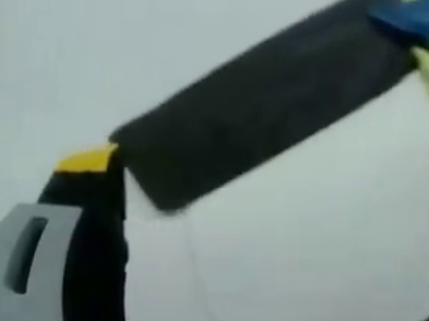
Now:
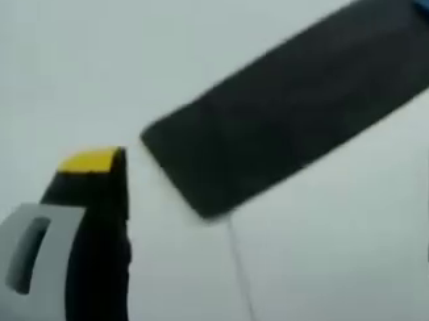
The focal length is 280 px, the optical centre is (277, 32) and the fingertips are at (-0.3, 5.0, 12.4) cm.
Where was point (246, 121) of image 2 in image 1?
[206, 124]
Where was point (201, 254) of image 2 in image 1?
[162, 246]
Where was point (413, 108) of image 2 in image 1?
[365, 114]
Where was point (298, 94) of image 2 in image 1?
[255, 99]
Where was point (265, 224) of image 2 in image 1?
[219, 219]
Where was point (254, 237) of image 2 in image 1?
[210, 232]
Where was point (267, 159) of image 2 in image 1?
[223, 160]
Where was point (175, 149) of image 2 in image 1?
[140, 149]
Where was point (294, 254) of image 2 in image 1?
[245, 248]
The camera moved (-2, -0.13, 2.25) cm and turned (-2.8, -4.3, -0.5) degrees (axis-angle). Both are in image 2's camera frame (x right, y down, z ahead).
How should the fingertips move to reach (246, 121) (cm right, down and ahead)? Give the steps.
Match in image 1: (206, 124)
Lens distortion: too large to triangulate
Depth by eye ≈ 20.3 cm
Right of the camera ≈ -2.3 cm
Down from the camera ≈ 6.7 cm
From the fingertips = (right, down, depth) − fingertips = (-2.3, 6.7, 20.3) − (-0.3, 5.0, 12.4) = (-2.0, 1.7, 7.9) cm
Would the fingertips close on that exact spot? no
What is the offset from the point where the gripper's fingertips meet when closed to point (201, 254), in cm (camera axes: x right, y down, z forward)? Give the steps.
Match in image 1: (162, 246)
Lens distortion: large, but it has little effect on this depth
Without the rotation = (162, 246) rotated by (2.8, 4.3, 0.5) degrees = (188, 219)
Disparity in y = 219 − 254 = -35 px
Pixels from centre = 219 − 32 = 187 px
Depth = (focal length × move down − pixels from centre × move ahead) / disparity = (280 × (-0.13) − 187 × 2.25) / (-35) = (-36.4 − 420.75) / (-35) = -457.15 / (-35) = 13.1 cm
Right of the camera ≈ -4.7 cm
Down from the camera ≈ 14.0 cm
From the fingertips = (right, down, depth) − fingertips = (-4.7, 14.0, 13.1) − (-0.3, 5.0, 12.4) = (-4.4, 9.0, 0.7) cm
Would the fingertips close on that exact spot? no
